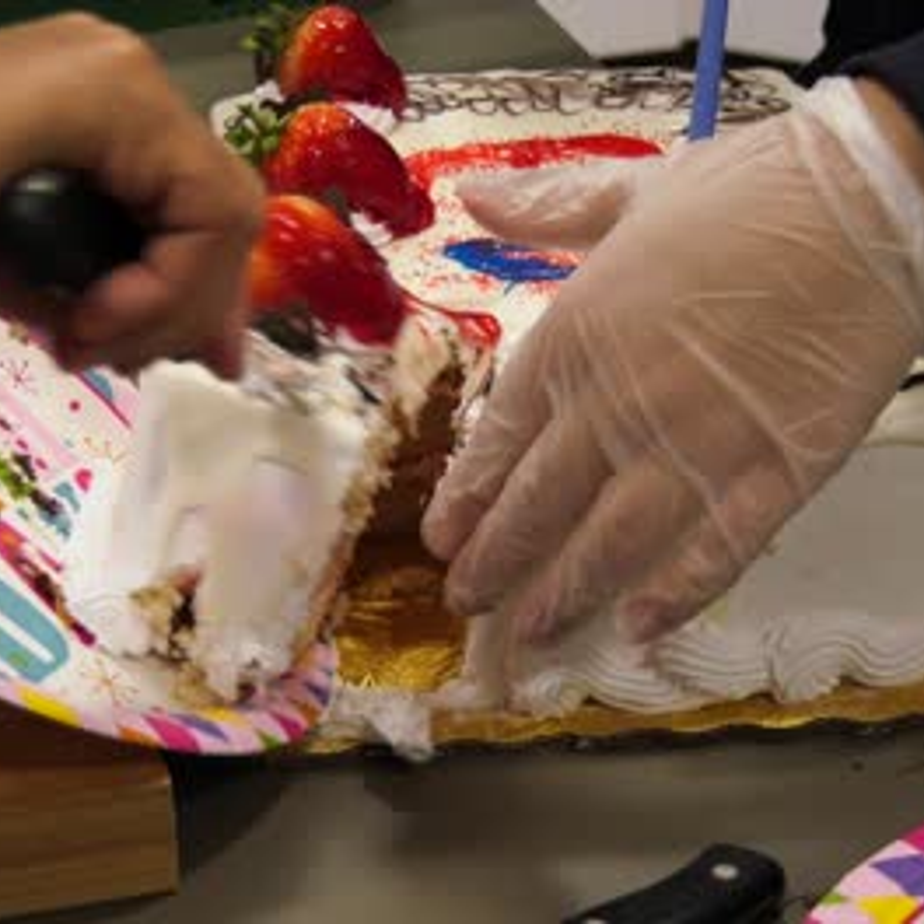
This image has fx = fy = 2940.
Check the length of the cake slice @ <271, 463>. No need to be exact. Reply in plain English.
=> The object referred to as the cake slice @ <271, 463> is roughly 0.13m long.
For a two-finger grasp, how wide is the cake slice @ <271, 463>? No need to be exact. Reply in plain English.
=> In reality, the cake slice @ <271, 463> is 0.08m wide.
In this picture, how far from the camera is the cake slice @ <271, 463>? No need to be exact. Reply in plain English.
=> The cake slice @ <271, 463> has a depth from the camera of 0.85m.
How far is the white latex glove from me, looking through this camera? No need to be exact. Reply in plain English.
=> In this image, the depth of the white latex glove is roughly 0.80m.
